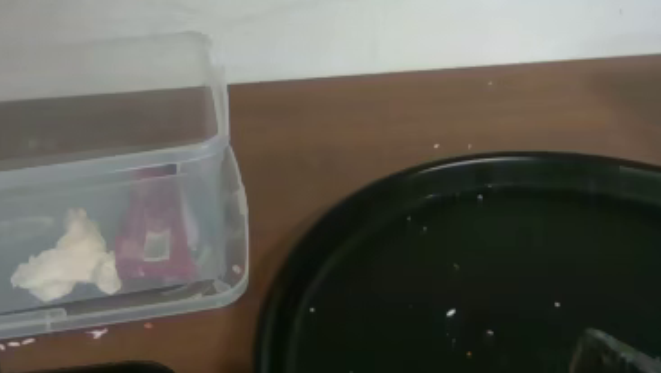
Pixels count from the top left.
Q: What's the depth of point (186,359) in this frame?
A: Roughly 313mm
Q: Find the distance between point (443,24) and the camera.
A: Roughly 617mm
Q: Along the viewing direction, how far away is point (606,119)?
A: Roughly 542mm
